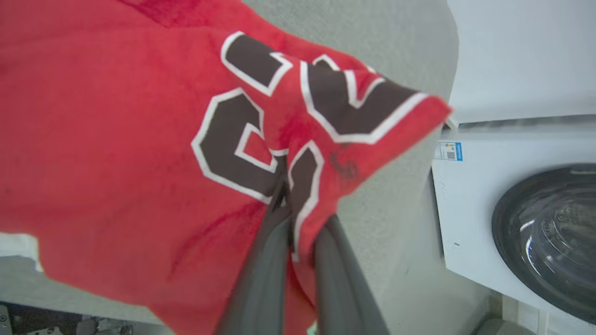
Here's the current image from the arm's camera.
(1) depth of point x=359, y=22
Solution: 20 centimeters
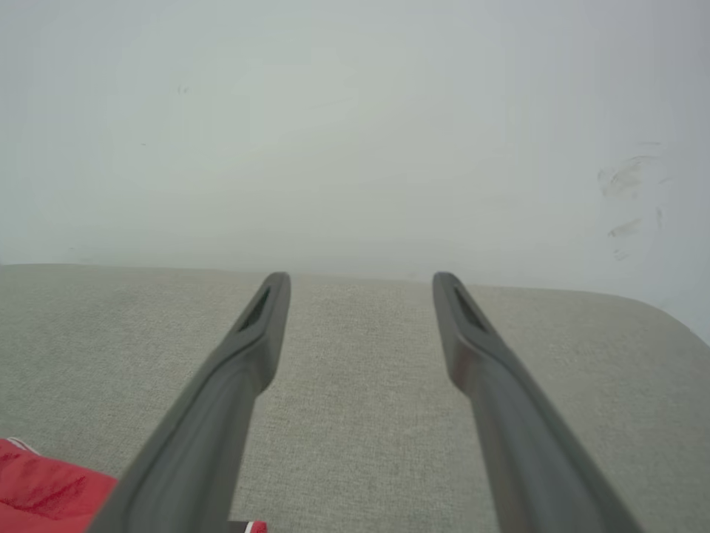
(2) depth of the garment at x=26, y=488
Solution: 21 centimeters
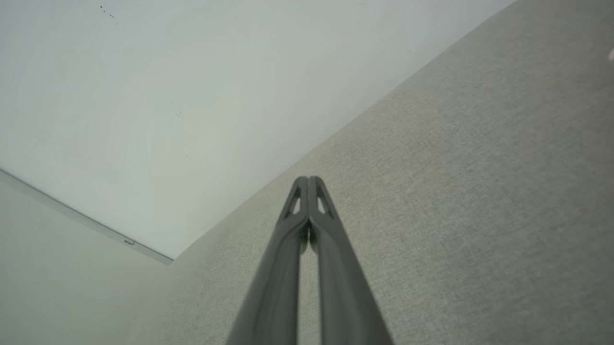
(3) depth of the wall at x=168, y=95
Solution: 61 centimeters
